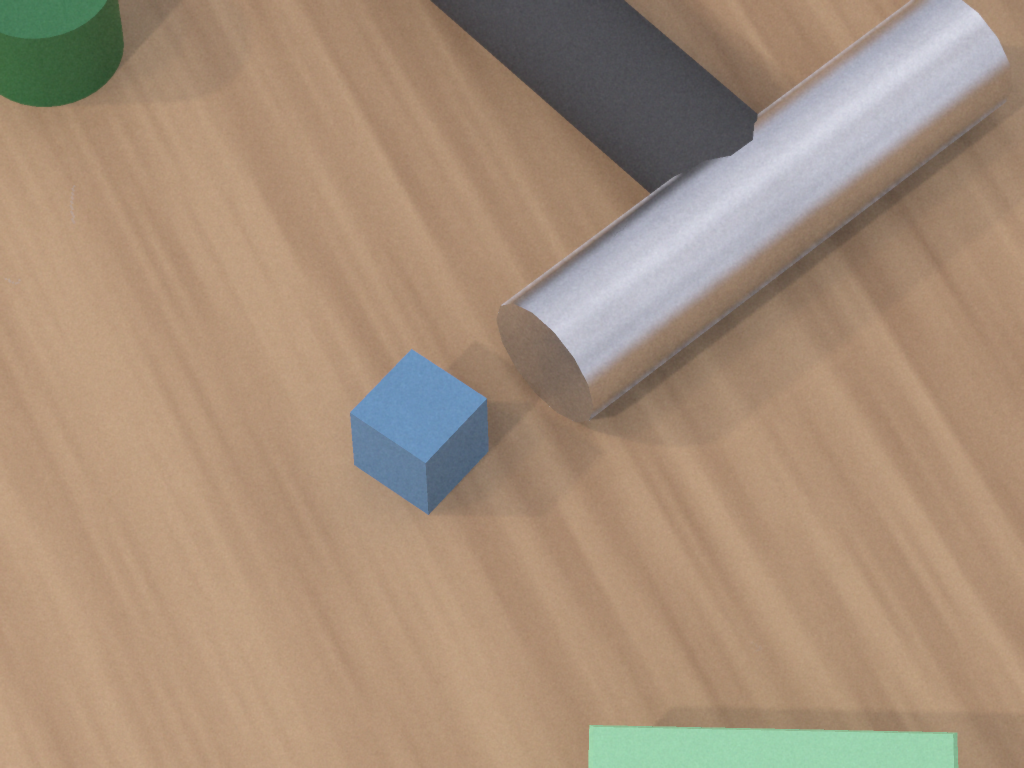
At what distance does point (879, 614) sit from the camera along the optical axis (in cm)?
79.9

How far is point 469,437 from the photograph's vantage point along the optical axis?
0.81m

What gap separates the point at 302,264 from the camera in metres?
0.84

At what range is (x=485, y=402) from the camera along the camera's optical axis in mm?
805

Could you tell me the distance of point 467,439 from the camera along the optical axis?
31.80 inches

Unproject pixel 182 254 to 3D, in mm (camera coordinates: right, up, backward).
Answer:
(-64, 25, -846)

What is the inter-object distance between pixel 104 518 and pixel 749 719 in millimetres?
126

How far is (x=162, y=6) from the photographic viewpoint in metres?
0.88

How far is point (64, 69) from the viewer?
85.7cm

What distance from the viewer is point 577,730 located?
0.79 meters

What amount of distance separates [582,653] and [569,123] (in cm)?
12.0

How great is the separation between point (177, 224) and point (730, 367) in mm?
112

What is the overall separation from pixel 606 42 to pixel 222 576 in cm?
12.9

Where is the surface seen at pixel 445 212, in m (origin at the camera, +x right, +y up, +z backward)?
(-0.013, 0.033, -0.850)

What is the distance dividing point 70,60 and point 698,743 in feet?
0.65

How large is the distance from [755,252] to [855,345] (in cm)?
2.9

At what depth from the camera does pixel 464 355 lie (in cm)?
83.2

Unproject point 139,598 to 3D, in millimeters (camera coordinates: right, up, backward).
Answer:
(-68, -39, -803)
